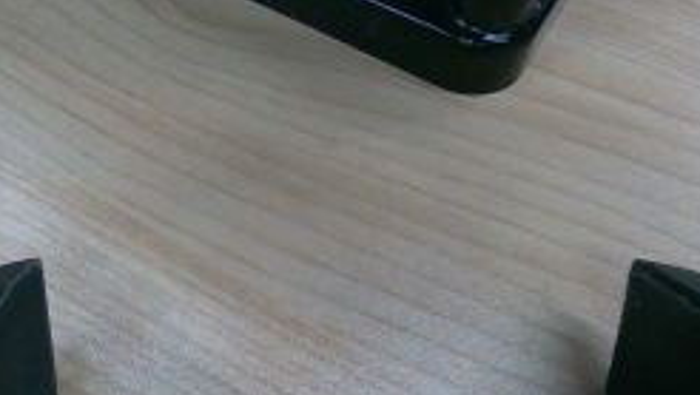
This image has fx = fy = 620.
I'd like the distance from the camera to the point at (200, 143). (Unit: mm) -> 119 millimeters
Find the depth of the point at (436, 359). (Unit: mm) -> 100 millimeters
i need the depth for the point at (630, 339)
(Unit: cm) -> 8.4 centimeters
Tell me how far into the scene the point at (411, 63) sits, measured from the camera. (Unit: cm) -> 13.1 centimeters
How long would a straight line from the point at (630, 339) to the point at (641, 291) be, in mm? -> 7 millimeters
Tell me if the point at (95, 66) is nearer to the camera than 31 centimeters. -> Yes
